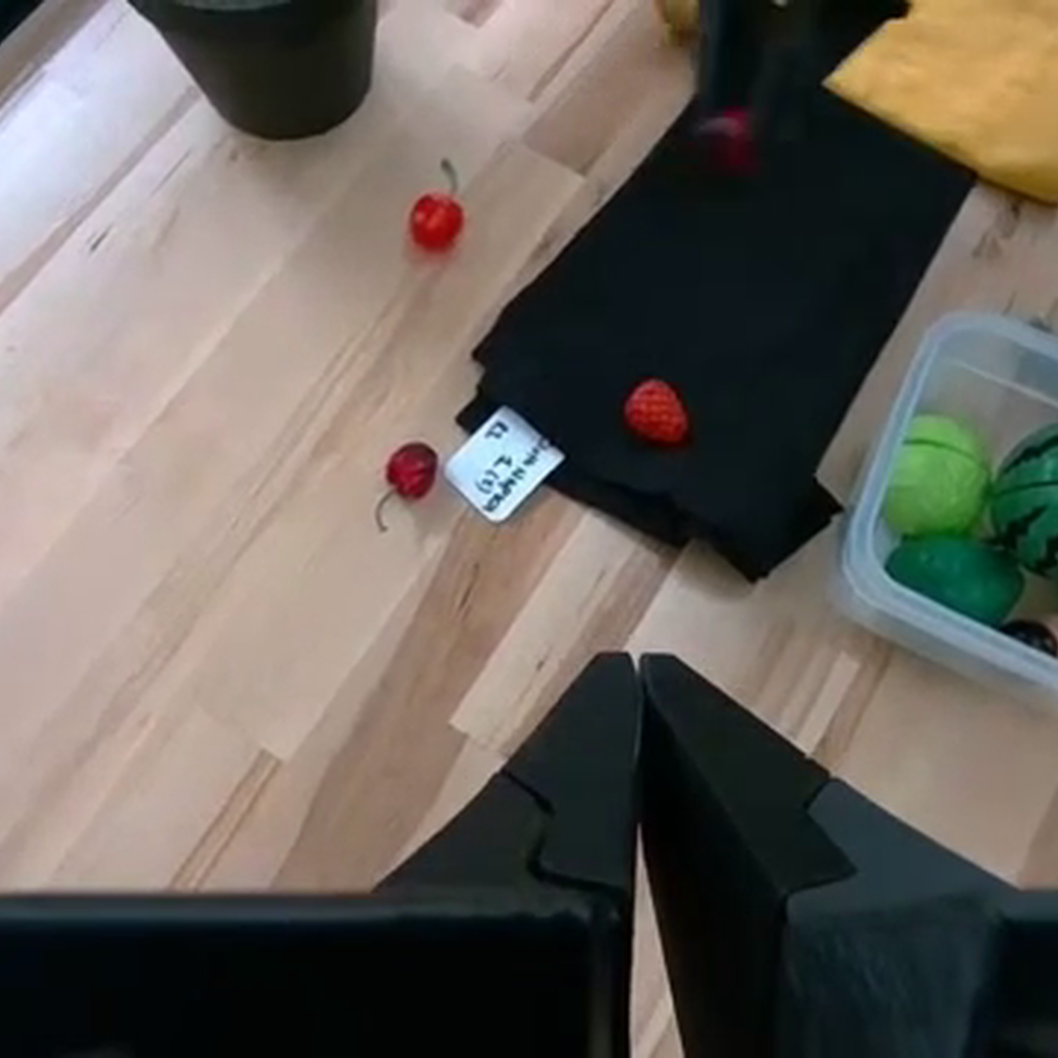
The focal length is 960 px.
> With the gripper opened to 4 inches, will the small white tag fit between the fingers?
yes
